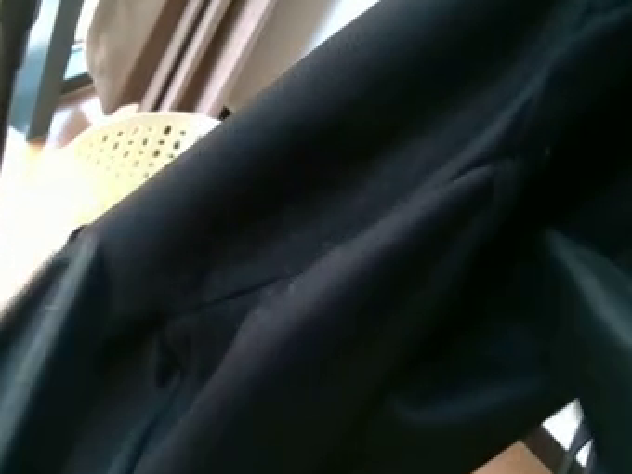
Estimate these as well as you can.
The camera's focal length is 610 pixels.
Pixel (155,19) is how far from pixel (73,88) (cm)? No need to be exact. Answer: Close to 38cm.
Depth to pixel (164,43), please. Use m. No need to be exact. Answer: Approximately 1.33m.
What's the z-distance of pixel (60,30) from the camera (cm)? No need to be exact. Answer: 121cm, roughly.
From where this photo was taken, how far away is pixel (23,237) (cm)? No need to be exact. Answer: Somewhere near 124cm.
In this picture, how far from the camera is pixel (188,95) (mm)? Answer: It's 1418mm away.
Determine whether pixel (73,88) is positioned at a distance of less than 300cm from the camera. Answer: yep
